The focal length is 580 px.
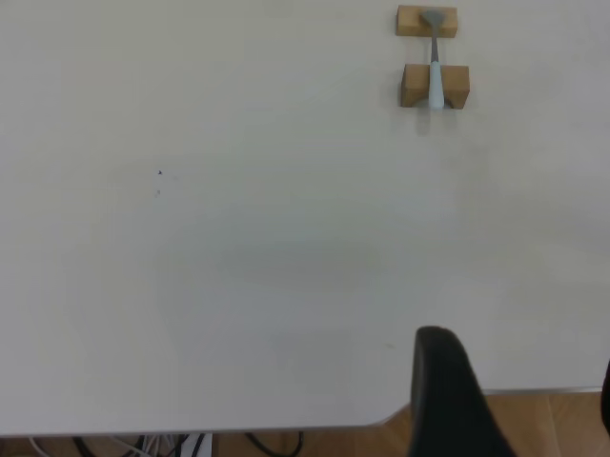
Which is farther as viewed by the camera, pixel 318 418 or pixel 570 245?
pixel 570 245

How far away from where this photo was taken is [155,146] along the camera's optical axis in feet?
1.840

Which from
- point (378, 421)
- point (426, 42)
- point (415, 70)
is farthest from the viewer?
point (426, 42)

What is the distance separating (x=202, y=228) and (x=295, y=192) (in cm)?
9.1

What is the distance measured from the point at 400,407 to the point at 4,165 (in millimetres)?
420

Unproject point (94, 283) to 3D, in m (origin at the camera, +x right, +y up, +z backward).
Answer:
(-0.184, -0.041, -0.500)

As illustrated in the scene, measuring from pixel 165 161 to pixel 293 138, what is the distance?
12.3cm

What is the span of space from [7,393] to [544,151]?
1.669ft

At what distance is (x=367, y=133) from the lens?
565 millimetres

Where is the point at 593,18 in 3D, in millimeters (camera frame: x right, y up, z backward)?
(299, 231, -626)

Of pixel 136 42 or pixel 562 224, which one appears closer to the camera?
pixel 562 224

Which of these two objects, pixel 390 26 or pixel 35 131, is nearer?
pixel 35 131

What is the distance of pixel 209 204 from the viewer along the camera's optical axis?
1.748ft

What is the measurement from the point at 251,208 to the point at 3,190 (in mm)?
228

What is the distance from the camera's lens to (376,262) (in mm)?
506

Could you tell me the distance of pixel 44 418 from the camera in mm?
453

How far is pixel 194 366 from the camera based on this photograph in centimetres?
46.9

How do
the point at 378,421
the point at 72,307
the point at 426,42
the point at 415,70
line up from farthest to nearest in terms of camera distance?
the point at 426,42, the point at 415,70, the point at 72,307, the point at 378,421

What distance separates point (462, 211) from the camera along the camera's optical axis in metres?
0.527

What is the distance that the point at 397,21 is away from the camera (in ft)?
2.009

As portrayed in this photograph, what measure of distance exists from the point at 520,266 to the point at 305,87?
271 millimetres

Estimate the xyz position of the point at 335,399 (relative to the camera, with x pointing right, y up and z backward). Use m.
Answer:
(0.018, -0.128, -0.456)

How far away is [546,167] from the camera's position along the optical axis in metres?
0.546
